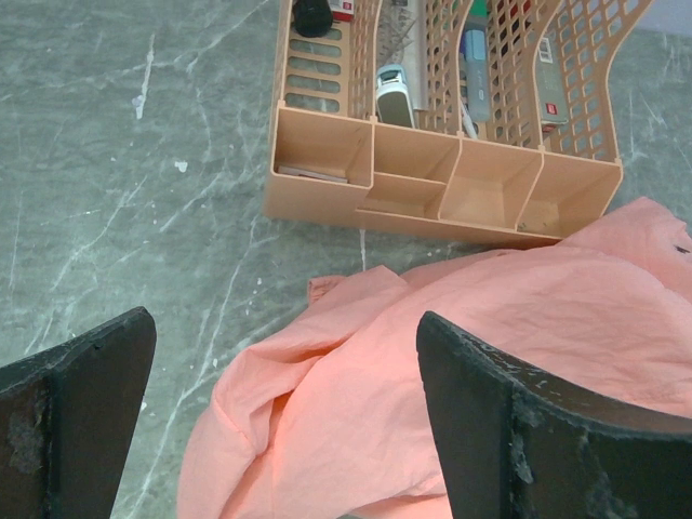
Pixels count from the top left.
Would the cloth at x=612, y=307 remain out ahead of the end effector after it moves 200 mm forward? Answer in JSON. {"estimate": false}
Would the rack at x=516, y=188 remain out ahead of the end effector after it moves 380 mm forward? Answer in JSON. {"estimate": false}
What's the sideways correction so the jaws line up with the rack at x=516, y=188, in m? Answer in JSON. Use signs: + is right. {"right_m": 0.210}
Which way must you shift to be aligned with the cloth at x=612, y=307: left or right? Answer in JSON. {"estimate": "right"}
